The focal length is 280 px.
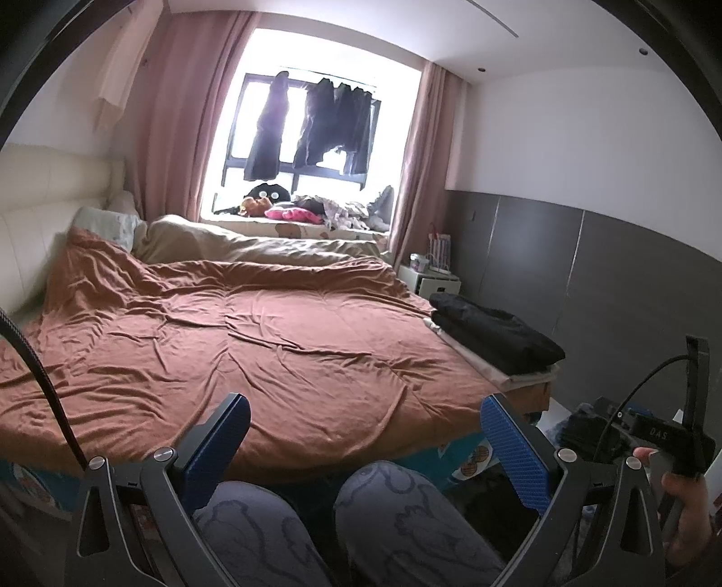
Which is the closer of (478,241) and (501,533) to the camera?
(501,533)

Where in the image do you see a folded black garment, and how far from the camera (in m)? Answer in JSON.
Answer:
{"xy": [496, 327], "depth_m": 0.715}

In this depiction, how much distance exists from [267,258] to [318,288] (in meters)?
0.356

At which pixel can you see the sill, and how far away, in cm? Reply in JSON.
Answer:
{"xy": [301, 230], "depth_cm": 193.4}

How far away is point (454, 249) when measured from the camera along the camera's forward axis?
2151mm

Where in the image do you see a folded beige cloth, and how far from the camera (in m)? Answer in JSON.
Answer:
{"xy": [518, 377], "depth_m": 0.635}

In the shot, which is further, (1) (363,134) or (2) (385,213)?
(2) (385,213)

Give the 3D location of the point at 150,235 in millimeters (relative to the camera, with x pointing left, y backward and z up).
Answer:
(1056, -1041, 389)

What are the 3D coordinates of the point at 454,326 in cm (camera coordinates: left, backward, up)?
(-28.2, -81.9, -4.1)

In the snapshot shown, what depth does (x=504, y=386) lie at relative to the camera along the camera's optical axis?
632mm

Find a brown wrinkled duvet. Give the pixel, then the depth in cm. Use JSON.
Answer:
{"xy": [253, 334], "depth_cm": 72.2}

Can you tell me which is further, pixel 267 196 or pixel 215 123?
pixel 267 196

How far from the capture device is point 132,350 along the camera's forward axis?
1.658 feet

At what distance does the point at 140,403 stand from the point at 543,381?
0.971m

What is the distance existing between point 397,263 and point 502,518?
1.836m

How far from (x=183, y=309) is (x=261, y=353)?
1.275ft

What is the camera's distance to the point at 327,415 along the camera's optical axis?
473 millimetres

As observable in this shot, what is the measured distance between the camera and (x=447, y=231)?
2.206 m

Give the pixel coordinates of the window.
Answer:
[312, 126]

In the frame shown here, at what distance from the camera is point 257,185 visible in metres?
2.144

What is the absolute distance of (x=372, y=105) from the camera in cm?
212.7

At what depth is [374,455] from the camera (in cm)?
43.5
